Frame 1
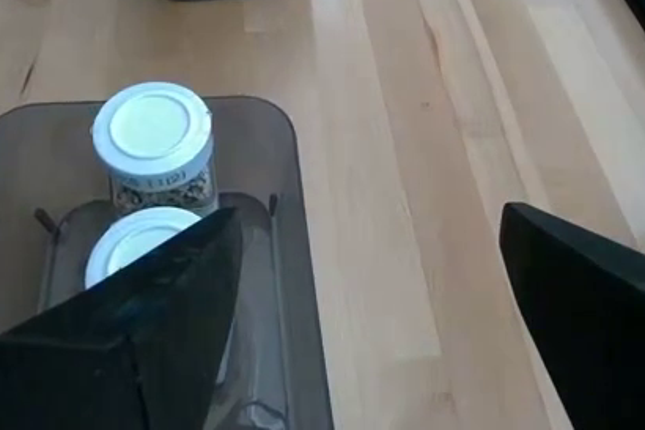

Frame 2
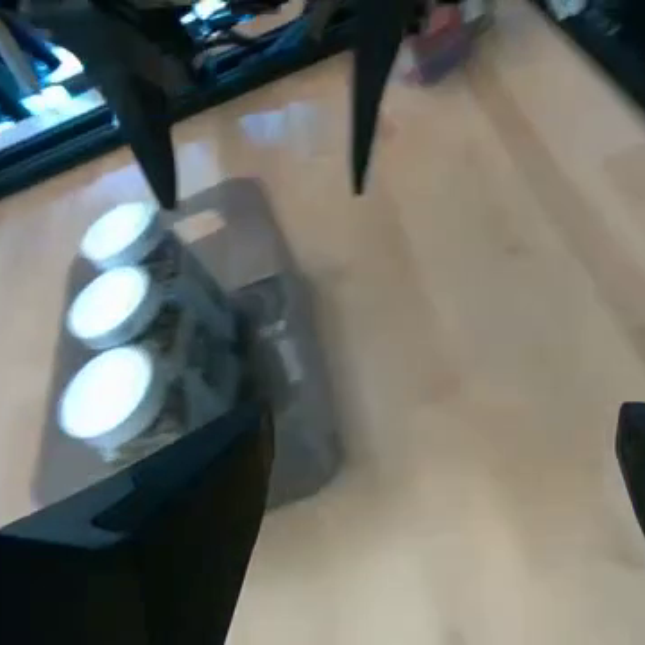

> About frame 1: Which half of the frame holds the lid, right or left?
left
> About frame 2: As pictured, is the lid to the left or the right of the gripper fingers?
left
